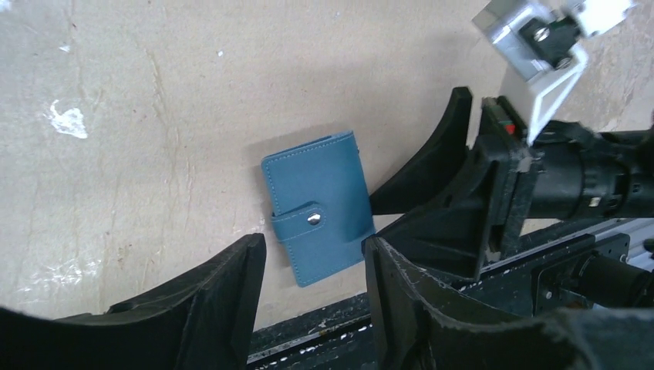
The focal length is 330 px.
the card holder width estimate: 7.9cm
